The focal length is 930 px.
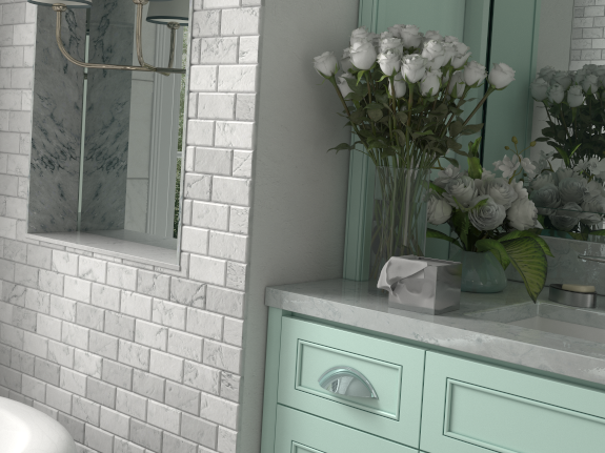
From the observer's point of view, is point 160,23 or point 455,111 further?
point 160,23

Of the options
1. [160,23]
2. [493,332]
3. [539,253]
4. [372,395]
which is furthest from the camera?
[160,23]

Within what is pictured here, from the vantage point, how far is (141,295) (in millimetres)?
2451

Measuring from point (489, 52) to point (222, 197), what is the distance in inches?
36.6

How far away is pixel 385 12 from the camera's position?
7.84ft

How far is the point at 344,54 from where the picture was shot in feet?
7.41

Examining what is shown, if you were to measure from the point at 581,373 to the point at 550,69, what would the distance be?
1059 mm

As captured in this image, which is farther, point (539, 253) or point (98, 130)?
point (98, 130)

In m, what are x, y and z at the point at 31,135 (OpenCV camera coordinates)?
(-0.82, -0.28, 2.77)

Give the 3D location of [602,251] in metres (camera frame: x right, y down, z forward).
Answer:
(0.77, 0.06, 2.45)

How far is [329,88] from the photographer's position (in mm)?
2352

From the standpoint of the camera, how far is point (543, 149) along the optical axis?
101 inches

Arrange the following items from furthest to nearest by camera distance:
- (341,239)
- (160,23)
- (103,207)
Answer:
(103,207) > (160,23) > (341,239)

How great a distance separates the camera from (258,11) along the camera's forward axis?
2.14 metres

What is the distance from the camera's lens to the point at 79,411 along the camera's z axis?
104 inches

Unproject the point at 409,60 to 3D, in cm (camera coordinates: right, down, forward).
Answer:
(23, -36, 202)

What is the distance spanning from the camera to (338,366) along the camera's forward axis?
2.13 metres

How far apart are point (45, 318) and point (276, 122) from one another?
3.36ft

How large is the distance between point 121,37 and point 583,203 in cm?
140

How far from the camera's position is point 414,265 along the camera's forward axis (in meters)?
2.05

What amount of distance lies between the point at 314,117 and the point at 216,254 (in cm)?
42

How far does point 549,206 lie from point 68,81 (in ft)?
4.83

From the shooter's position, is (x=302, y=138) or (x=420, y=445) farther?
(x=302, y=138)
